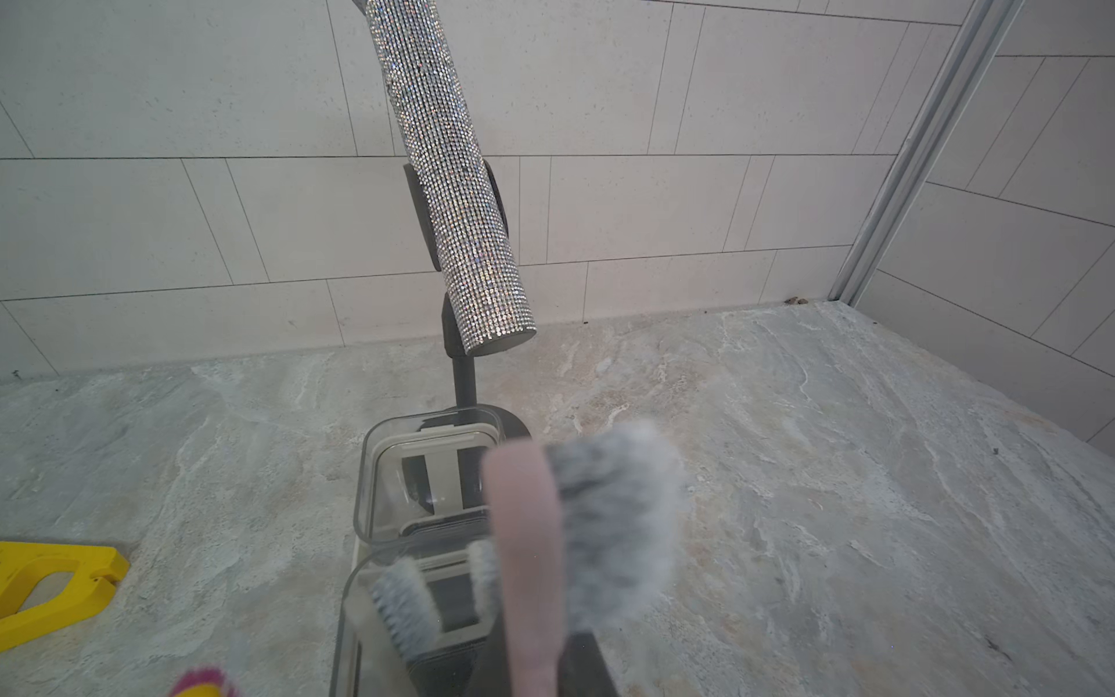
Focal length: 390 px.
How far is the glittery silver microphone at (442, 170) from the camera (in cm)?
19.2
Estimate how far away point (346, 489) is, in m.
0.314
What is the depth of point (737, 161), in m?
0.488
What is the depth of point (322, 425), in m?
0.366
